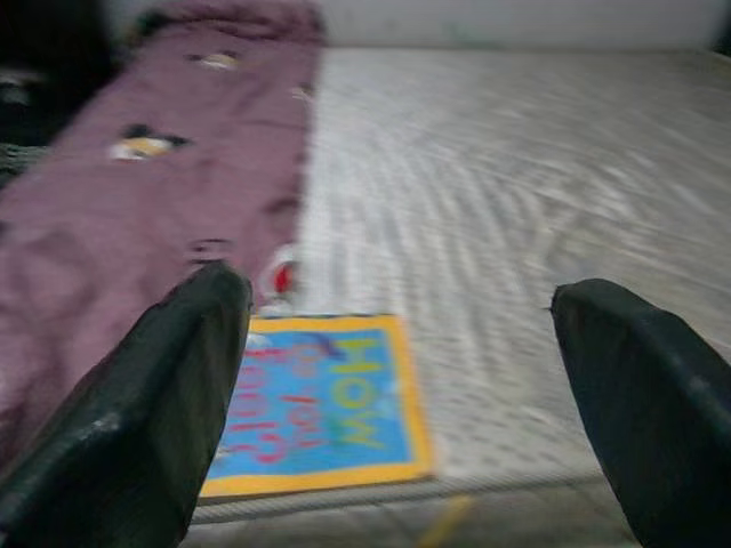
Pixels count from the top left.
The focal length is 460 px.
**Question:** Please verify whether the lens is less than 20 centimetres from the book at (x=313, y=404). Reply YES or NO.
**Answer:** NO

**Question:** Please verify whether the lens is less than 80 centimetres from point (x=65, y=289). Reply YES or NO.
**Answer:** YES

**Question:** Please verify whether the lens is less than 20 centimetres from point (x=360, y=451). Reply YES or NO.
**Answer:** NO

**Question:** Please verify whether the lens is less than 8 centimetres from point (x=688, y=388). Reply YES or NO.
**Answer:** YES

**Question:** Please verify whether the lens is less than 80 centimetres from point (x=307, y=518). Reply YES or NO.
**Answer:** YES

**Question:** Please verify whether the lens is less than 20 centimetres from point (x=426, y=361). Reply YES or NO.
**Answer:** NO

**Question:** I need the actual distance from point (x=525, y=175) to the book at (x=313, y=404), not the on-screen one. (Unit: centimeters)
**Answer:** approx. 53.6 centimetres

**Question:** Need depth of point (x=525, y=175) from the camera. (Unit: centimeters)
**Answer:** approx. 73.8 centimetres

